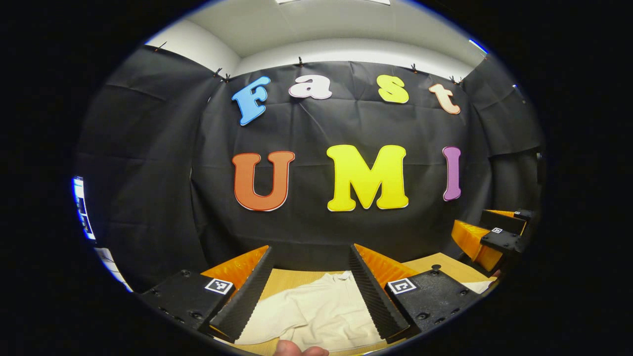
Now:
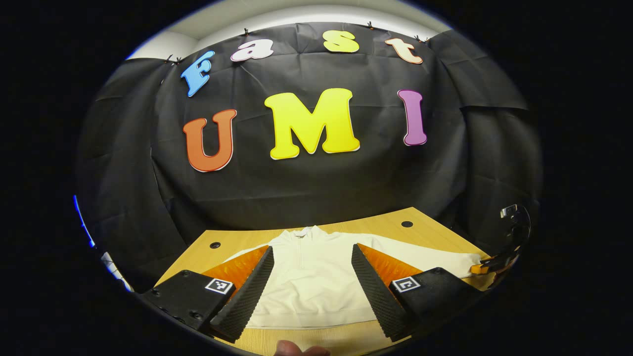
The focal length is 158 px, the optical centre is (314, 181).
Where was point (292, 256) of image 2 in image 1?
[339, 300]
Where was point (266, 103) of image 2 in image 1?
[328, 152]
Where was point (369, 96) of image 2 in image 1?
[418, 153]
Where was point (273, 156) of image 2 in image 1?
[329, 207]
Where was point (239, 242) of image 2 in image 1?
[278, 279]
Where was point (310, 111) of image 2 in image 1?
[369, 167]
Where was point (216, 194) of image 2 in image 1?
[259, 232]
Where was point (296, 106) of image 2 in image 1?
[357, 160]
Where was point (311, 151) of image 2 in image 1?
[366, 206]
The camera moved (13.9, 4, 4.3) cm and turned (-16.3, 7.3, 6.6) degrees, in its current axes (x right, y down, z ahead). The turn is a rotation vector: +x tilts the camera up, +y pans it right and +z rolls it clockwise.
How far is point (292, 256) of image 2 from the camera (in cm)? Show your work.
In image 1: (339, 300)
Lens distortion: too large to triangulate
Depth by eye ~ 43.9 cm
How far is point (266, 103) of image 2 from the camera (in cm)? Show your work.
In image 1: (328, 152)
Lens distortion: too large to triangulate
Depth by eye ~ 53.1 cm
